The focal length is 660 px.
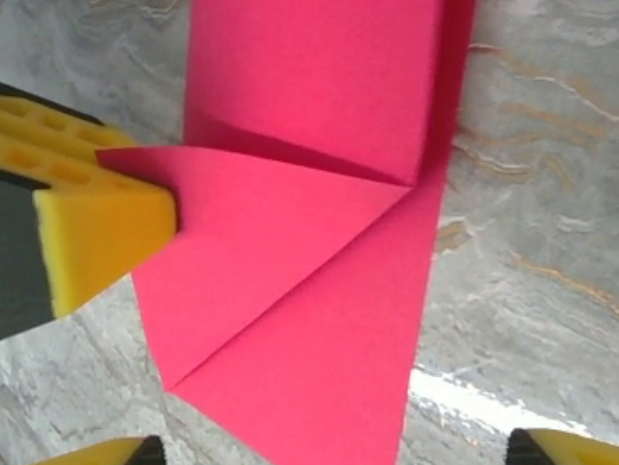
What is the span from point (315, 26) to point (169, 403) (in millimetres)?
142

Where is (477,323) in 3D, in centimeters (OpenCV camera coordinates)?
(3.7, 2.0, 14.6)

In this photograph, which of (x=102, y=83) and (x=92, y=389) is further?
(x=92, y=389)

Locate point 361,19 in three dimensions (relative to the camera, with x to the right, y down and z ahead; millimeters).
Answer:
(12, -50, 152)

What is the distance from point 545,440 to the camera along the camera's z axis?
0.276 ft

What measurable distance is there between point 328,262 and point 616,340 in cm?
7.2

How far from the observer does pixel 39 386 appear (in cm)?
31.0

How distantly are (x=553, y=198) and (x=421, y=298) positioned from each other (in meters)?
0.040

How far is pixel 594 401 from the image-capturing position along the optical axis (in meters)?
0.129

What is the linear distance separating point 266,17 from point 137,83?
75mm

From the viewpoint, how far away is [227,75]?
187 millimetres

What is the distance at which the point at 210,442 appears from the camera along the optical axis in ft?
0.722

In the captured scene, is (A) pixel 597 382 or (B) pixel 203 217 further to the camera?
(B) pixel 203 217

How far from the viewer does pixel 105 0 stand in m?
0.239

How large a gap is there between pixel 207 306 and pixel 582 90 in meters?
0.121

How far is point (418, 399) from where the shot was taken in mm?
159

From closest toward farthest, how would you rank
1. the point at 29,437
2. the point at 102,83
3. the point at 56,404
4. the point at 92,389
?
1. the point at 102,83
2. the point at 92,389
3. the point at 56,404
4. the point at 29,437

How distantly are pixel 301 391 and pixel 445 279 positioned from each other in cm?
5.9

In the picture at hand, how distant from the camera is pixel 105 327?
0.262 metres

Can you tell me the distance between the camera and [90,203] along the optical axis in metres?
0.165

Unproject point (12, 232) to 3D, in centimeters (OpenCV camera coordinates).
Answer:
(-7.1, 0.0, 16.1)

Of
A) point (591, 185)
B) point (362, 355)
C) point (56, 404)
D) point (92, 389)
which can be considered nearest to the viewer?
point (591, 185)

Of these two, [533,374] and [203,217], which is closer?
[533,374]
